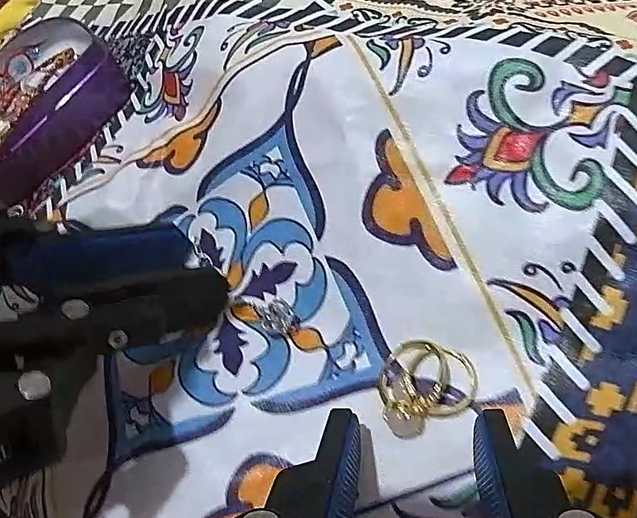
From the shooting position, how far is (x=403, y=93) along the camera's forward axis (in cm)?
14.3

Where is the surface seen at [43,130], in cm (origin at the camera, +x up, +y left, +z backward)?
(5.6, 12.1, -19.5)

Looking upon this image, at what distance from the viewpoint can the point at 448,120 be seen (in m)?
0.138

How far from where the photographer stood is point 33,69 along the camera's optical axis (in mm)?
226

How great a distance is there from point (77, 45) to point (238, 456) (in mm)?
192

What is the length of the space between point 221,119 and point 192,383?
0.089m

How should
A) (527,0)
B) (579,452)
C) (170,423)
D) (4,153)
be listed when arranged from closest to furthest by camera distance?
(579,452) < (170,423) < (527,0) < (4,153)

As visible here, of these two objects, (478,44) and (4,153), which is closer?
(478,44)

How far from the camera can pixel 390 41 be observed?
5.96 inches

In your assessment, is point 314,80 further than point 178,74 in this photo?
No

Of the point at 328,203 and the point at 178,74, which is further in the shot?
the point at 178,74

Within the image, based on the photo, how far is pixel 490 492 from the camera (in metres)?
0.088

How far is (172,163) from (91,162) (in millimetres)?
50

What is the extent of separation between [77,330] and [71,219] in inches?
3.64

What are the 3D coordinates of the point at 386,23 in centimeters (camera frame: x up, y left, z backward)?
(8.1, -2.0, -16.2)

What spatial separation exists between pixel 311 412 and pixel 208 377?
1.27 inches

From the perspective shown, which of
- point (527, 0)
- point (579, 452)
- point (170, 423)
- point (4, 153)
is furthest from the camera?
point (4, 153)

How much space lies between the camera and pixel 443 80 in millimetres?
139

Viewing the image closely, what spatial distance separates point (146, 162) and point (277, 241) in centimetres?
7.1

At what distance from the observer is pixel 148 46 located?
22.1 centimetres

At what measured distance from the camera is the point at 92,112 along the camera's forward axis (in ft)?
0.682

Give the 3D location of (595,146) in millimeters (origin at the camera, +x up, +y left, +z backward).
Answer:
(32, -73, -122)

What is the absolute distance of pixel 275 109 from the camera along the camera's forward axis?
16.0cm
